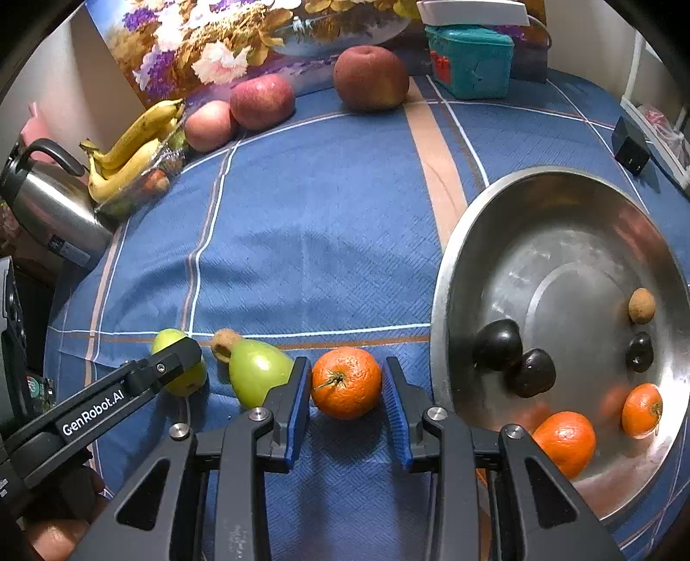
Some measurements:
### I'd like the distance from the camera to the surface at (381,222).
approximately 166 millimeters

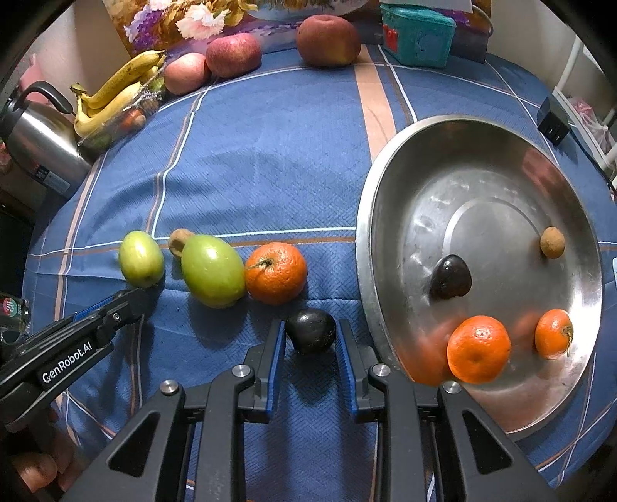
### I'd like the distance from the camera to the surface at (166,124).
approximately 226 millimeters

